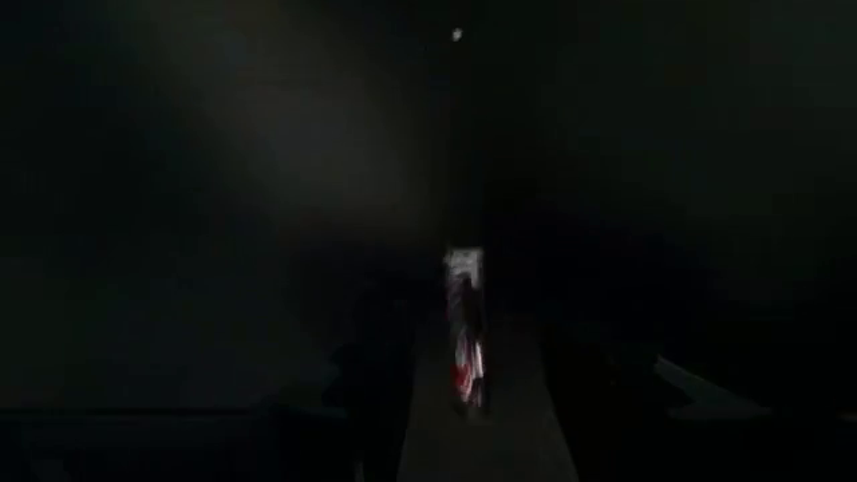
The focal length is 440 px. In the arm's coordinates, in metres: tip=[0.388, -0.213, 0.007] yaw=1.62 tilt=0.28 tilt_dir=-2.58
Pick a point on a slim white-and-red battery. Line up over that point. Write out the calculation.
Slim white-and-red battery: pixel (463, 328)
Spot straight below the gripper: (476, 311)
Gap right in the picture ≈ -0.002 m
Gap up in the picture ≈ -0.005 m
Picture right, in the arm's axes = (cos(yaw), sin(yaw)) = (cos(1.62), sin(1.62)) = (-0.049, 0.999)
Picture up, in the arm's axes = (-sin(yaw), cos(yaw)) = (-0.999, -0.049)
Move = gap right · picture right + gap up · picture up = -0.002 · (-0.049, 0.999) + (-0.005) · (-0.999, -0.049) = (0.005, -0.002) m
Goal = tip + move = (0.388, -0.213) + (0.005, -0.002) = (0.393, -0.215) m
Distance to move = √(0.005² + (-0.002)²) = 0.005 m
Lined up before the move (within 0.02 m)? 0.005 < 0.02, so yes
